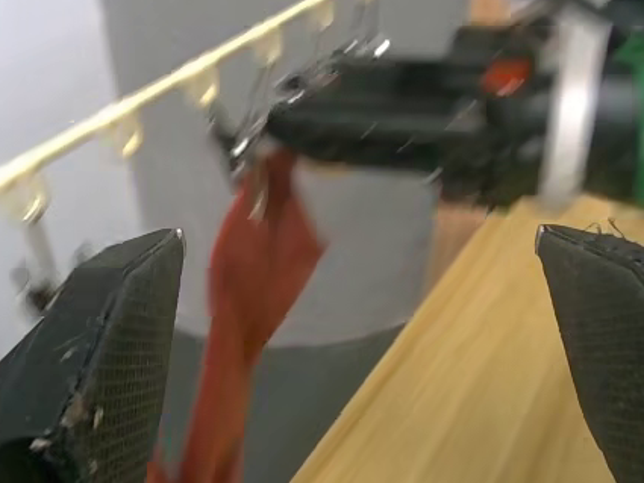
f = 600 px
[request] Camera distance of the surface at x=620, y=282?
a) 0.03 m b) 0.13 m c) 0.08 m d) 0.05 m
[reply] c) 0.08 m
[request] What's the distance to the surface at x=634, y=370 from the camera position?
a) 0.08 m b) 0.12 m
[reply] a) 0.08 m
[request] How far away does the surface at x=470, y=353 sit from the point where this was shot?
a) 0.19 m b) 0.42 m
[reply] b) 0.42 m
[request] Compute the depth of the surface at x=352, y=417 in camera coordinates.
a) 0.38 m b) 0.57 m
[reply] a) 0.38 m
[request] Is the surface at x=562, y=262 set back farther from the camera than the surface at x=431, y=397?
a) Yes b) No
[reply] b) No
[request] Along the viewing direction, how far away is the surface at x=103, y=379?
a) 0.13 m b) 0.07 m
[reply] b) 0.07 m
